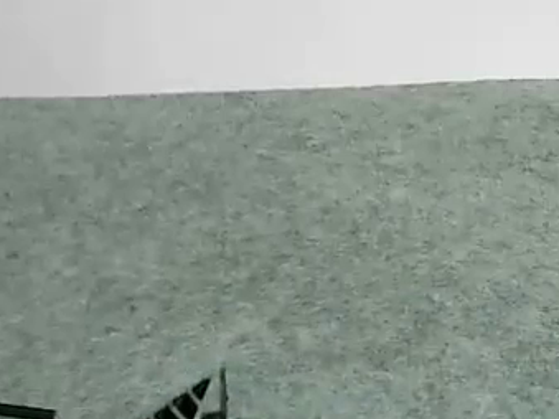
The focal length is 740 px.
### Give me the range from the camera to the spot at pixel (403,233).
37.0cm from the camera.

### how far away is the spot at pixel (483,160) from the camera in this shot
It's roughly 42.2cm from the lens.

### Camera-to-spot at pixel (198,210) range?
Roughly 38.7cm.

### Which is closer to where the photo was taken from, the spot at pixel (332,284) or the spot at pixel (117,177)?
The nearer one is the spot at pixel (332,284).

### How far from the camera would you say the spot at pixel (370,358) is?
The spot at pixel (370,358) sits about 30.2cm away.

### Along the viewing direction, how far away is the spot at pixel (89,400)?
That's 28.7cm.

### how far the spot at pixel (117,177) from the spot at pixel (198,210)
~5.8cm

